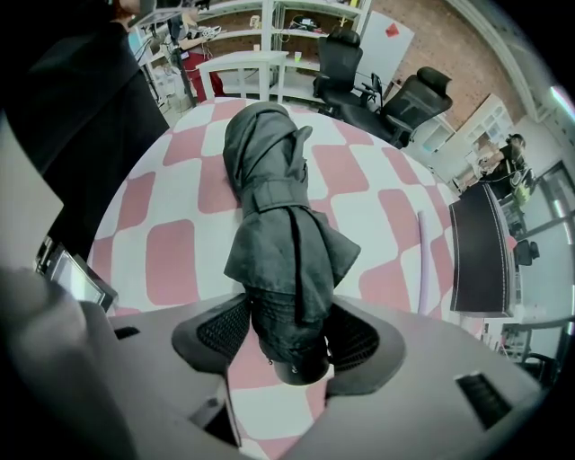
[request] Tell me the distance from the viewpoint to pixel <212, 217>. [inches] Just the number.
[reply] 5.0
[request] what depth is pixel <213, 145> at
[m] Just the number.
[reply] 0.160
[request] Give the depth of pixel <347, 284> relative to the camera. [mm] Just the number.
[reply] 118
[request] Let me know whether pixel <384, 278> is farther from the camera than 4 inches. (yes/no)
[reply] yes
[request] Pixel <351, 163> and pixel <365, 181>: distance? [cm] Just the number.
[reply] 3.2
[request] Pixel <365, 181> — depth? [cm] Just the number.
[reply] 15.9
